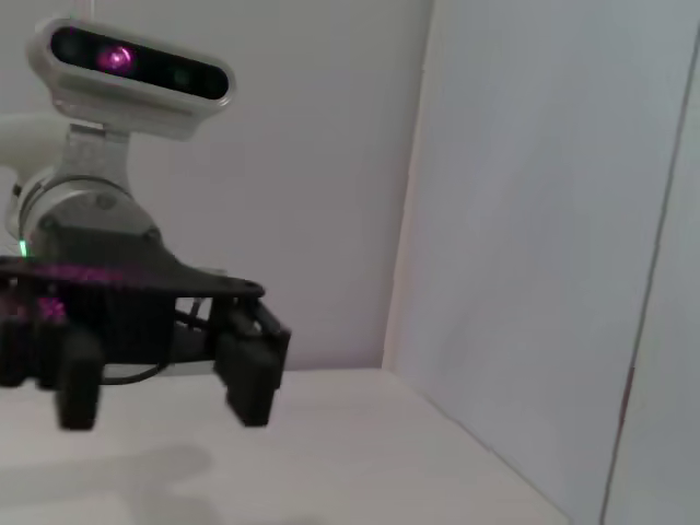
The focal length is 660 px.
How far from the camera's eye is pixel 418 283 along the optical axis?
82.9 centimetres

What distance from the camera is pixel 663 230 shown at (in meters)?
0.49

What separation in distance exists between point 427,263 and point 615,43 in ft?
1.12

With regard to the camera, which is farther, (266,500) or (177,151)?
(177,151)

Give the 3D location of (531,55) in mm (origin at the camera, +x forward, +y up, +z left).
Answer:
(647, 203, -168)

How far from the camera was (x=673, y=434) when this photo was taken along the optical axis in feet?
1.60

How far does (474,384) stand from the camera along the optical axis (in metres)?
0.71

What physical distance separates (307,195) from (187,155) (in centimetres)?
15.0

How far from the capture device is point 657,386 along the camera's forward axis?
1.638ft

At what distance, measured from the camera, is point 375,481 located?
0.60m

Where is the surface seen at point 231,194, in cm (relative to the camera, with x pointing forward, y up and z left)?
(77.3, 8.2, 14.7)

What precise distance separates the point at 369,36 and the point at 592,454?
52.3cm

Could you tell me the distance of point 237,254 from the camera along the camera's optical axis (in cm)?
79.4

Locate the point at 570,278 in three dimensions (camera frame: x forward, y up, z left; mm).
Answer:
(587, -12, -188)

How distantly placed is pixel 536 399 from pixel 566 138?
0.24 meters

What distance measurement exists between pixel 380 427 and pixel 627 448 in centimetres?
26.5

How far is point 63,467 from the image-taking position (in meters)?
0.57

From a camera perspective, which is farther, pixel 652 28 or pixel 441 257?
pixel 441 257

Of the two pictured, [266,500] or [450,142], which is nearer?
[266,500]

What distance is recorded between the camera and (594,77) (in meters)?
0.57

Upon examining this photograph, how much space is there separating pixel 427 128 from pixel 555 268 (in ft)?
0.95
